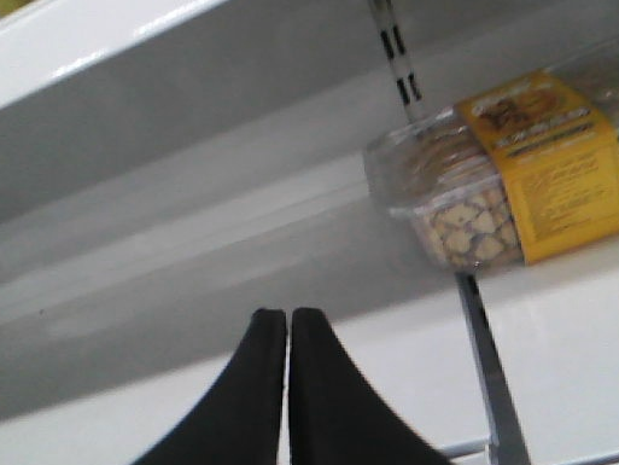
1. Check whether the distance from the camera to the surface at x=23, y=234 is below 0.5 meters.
No
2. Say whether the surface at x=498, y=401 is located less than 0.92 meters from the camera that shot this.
Yes
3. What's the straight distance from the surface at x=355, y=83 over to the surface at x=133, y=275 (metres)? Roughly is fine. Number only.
0.37
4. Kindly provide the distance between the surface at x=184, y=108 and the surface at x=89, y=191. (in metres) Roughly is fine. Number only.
0.16
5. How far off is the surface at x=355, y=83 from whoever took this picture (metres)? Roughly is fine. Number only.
0.60
